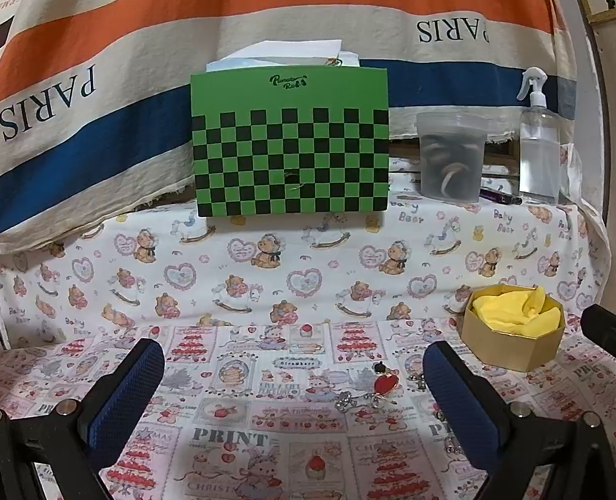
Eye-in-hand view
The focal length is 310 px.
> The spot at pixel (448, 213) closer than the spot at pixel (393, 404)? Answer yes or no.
No.
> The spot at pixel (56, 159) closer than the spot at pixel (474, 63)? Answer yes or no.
Yes.
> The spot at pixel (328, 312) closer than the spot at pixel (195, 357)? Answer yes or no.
No.
